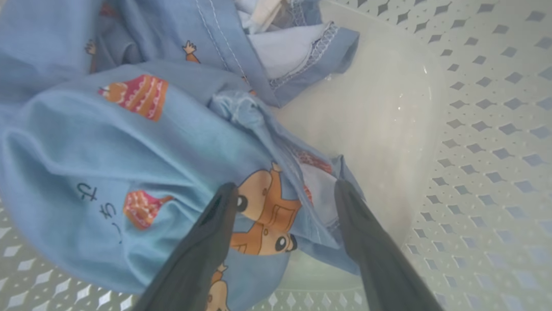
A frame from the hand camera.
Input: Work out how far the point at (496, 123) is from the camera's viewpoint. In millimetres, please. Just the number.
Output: 111
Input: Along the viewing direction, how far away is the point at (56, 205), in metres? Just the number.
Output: 0.107
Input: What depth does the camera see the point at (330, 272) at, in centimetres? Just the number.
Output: 16.9
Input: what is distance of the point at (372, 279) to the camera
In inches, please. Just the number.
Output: 2.5
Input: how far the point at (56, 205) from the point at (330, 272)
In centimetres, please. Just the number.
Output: 15.4
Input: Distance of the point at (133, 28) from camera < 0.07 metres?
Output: Nope
